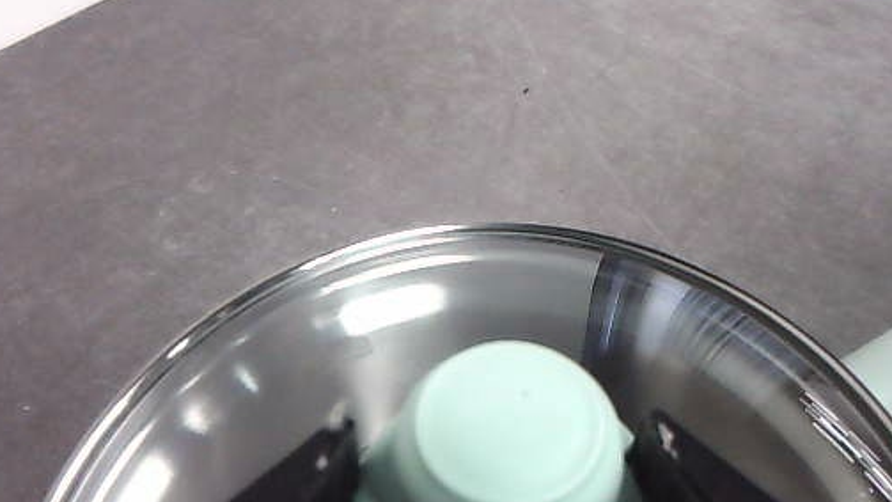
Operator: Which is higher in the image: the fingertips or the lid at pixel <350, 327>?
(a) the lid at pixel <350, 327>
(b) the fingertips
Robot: a
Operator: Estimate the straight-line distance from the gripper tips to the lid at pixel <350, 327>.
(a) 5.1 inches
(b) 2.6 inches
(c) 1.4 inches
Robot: b
